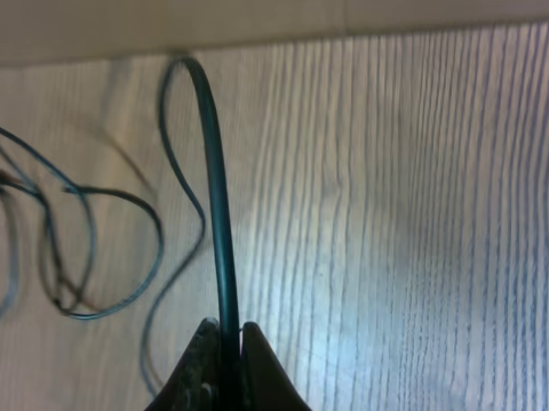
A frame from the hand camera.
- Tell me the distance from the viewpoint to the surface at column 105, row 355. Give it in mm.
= 334
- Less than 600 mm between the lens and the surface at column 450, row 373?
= yes
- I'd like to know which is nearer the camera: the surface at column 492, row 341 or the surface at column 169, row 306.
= surface at column 492, row 341
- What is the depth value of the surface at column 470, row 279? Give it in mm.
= 264
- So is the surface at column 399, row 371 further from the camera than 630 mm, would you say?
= no
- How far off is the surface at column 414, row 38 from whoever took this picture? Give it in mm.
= 283
